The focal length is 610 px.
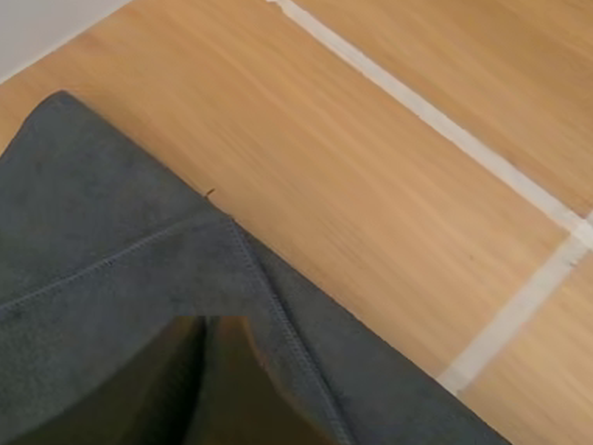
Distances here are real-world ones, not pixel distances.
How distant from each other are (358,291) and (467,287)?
5.5 centimetres

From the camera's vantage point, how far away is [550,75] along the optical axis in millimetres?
369

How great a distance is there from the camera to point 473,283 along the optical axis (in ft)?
1.02

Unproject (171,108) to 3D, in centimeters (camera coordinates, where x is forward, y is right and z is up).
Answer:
(35.3, -7.4, 6.8)

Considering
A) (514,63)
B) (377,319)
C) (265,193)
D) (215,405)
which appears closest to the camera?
(215,405)

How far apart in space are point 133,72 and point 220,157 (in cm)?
8.4

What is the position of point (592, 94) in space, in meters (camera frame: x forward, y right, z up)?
(0.363, 0.177, 0.077)

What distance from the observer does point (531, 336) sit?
0.984ft

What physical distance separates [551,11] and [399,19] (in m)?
0.10

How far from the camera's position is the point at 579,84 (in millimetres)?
366

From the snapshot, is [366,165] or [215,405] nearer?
[215,405]

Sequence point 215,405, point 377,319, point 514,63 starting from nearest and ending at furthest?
point 215,405 < point 377,319 < point 514,63

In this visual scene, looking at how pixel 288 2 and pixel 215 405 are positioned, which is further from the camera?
pixel 288 2

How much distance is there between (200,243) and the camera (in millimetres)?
314

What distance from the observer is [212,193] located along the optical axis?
0.33m

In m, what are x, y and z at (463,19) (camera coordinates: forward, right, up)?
(0.387, 0.107, 0.131)

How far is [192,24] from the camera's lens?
15.01 inches

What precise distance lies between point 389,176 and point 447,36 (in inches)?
4.38

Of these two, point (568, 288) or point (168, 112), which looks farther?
point (168, 112)

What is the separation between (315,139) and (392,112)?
50mm

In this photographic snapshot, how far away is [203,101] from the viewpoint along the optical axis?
13.98 inches

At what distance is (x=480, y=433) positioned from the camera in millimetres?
280

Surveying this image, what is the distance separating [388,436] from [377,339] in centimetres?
4.4
